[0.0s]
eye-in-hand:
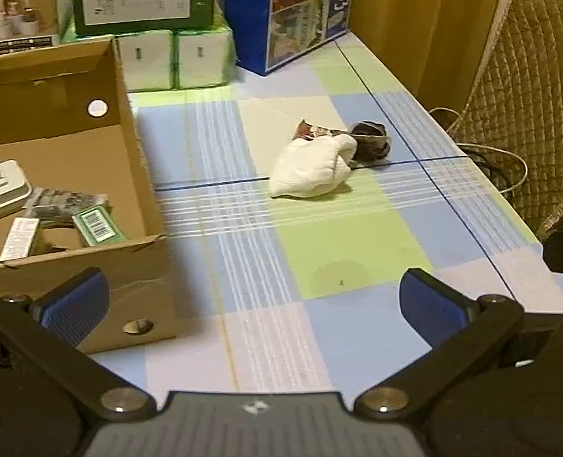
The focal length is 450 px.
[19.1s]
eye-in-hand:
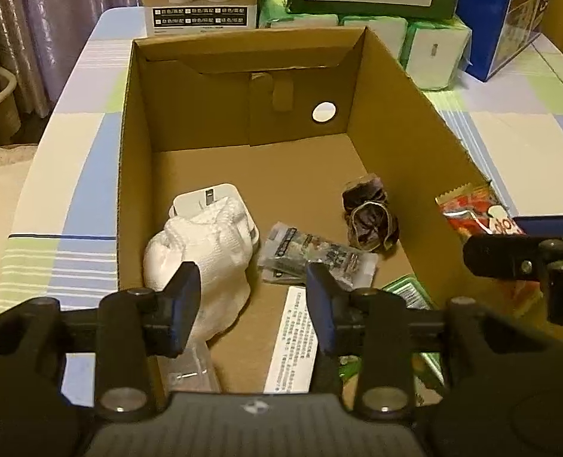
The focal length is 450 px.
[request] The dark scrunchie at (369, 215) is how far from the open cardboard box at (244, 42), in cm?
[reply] 17.8 centimeters.
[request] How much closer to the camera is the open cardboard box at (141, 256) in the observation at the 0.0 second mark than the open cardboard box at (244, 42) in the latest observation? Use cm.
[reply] 7.3 centimeters.
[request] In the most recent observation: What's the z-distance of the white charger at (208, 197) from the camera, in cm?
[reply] 34.5 centimeters.
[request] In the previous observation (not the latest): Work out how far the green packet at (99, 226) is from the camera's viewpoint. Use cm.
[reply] 36.8 centimeters.
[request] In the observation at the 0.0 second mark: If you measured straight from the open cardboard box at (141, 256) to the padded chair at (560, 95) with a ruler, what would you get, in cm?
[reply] 91.8 centimeters.
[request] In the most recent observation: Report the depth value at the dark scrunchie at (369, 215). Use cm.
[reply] 34.6 centimeters.
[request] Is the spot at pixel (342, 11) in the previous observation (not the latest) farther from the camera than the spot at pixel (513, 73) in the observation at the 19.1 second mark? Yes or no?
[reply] Yes.
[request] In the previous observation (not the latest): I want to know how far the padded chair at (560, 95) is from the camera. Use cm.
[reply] 80.0 centimeters.
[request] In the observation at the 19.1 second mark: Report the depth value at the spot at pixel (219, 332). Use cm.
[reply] 31.8 centimeters.
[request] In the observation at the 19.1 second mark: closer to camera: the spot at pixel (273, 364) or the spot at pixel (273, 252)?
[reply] The spot at pixel (273, 364).
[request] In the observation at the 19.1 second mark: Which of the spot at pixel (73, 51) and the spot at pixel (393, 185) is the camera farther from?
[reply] The spot at pixel (73, 51).
